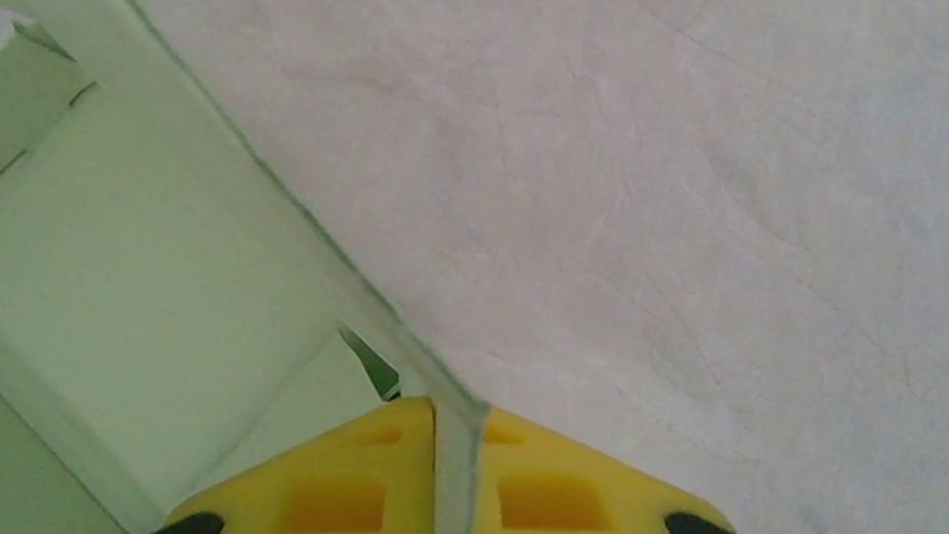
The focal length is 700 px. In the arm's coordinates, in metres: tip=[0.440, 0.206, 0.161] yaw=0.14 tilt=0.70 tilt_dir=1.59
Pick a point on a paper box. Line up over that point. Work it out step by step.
Paper box: pixel (124, 284)
Going straight down, the gripper lands at: (398, 382)
Error right in the image ≈ -0.091 m
Error up in the image ≈ 0.032 m
Image right, in the arm's axes = (cos(yaw), sin(yaw)) = (cos(0.14), sin(0.14)) = (0.990, 0.140)
Image up, in the arm's axes = (-sin(yaw), cos(yaw)) = (-0.140, 0.990)
Move = error right * image right + error up * image up = -0.091 * (0.990, 0.140) + 0.032 * (-0.140, 0.990) = (-0.095, 0.019) m
Goal = tip + move = (0.440, 0.206) + (-0.095, 0.019) = (0.345, 0.225) m
Length of the move = sqrt((-0.095)^2 + 0.019^2) = 0.097 m
Lined up before moving (within 0.02 m)? 0.097 >= 0.02, so no
